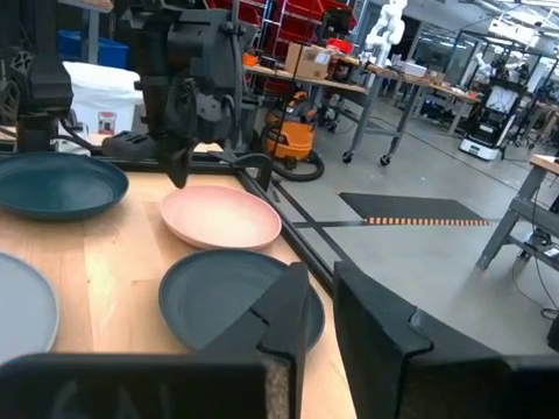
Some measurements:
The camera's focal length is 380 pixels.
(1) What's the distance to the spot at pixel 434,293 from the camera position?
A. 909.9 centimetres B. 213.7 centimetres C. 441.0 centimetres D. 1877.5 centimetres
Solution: B. 213.7 centimetres
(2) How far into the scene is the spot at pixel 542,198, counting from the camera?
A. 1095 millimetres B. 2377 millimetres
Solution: B. 2377 millimetres
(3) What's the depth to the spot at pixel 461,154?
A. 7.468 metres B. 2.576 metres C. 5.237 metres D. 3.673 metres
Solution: C. 5.237 metres
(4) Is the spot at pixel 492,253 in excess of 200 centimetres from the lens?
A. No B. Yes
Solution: B. Yes
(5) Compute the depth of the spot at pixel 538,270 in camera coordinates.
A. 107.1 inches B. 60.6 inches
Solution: A. 107.1 inches
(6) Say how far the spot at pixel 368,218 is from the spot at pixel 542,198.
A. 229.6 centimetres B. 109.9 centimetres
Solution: B. 109.9 centimetres
